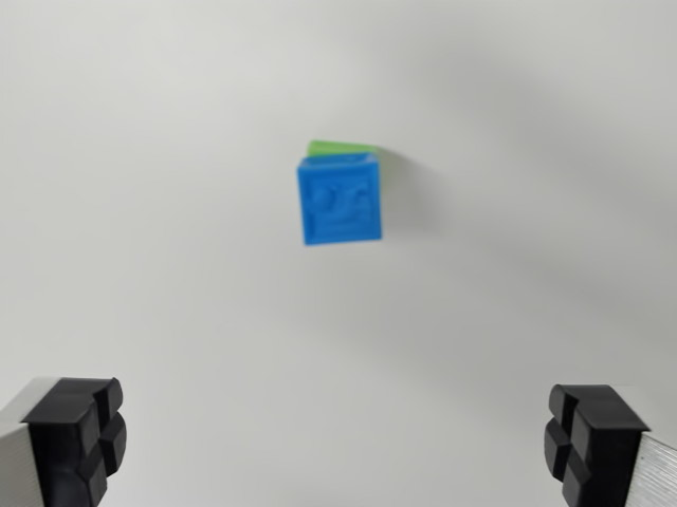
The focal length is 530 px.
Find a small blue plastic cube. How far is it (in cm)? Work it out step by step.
Pixel: (340, 189)
Edges: (337, 156), (344, 241)
Apparent size = √((344 - 337)² + (241 - 156)²) = 85 px
Actual size ≈ 6.0 cm
Depth = focal length · actual size / apparent size = 530 · 6.0 / 85 = 37.4 cm
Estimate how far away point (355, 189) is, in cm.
35.9
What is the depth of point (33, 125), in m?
0.447
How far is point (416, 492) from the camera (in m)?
0.548
